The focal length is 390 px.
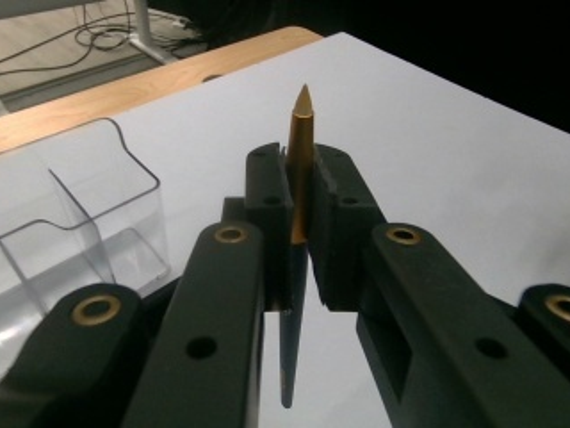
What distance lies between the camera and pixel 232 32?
1.853m

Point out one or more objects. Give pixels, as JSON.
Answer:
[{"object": "clear plastic compartmented organiser", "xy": [29, 259]}]

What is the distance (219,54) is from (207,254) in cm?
57.9

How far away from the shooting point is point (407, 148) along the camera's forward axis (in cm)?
43.2

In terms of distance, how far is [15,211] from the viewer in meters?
0.226

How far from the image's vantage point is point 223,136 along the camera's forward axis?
0.408 meters

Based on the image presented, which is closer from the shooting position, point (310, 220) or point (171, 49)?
point (310, 220)

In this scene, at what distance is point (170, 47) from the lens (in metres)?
2.005

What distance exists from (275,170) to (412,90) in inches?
19.21

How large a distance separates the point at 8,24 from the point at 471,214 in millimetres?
2562

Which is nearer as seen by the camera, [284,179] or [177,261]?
[284,179]

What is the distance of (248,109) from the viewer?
45.0 centimetres

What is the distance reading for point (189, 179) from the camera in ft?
1.164

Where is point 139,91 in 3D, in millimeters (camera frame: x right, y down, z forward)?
(-186, -156, 488)

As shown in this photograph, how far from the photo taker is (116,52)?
1931mm

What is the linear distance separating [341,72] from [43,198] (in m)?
0.424

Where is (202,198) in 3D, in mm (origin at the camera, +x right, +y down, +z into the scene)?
(-73, -13, 340)
